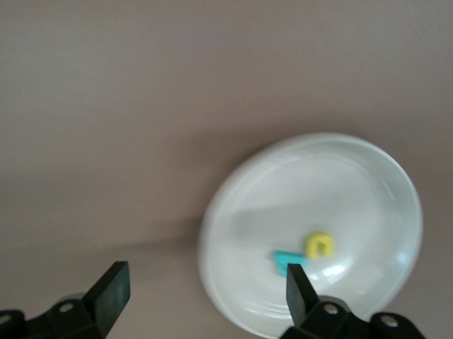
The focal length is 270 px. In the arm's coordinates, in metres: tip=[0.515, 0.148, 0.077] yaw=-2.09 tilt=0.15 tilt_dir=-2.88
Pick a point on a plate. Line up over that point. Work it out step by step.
Plate: pixel (233, 211)
Going straight down, the gripper lands at: (205, 223)
Gap right in the image ≈ 0.025 m
Gap up in the image ≈ 0.009 m
Image right, in the arm's axes = (cos(yaw), sin(yaw)) = (cos(-2.09), sin(-2.09)) = (-0.496, -0.868)
Image up, in the arm's axes = (-sin(yaw), cos(yaw)) = (0.868, -0.496)
Move = gap right × image right + gap up × image up = 0.025 × (-0.496, -0.868) + 0.009 × (0.868, -0.496) = (-0.005, -0.026) m
Target = tip + move = (0.515, 0.148) + (-0.005, -0.026) = (0.510, 0.122) m
Length of the move = √((-0.005)² + (-0.026)²) = 0.026 m
Lined up already (within 0.02 m)? 0.026 ≥ 0.02, so no
